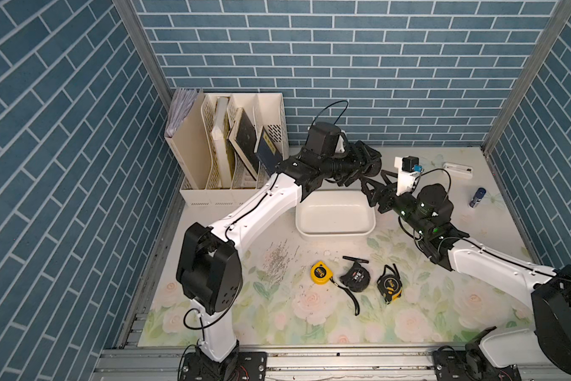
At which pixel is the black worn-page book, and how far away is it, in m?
(242, 138), 1.004 m
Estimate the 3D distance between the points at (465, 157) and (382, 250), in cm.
54.7
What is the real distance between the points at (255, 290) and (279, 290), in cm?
6.9
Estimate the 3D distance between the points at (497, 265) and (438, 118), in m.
0.745
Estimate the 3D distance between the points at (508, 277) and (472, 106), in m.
0.787
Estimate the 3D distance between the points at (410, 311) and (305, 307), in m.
0.288
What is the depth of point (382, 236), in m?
0.988
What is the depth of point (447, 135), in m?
1.236
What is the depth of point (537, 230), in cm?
99.4
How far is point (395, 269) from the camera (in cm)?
91.6
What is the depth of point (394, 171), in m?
1.167
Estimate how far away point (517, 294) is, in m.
0.503
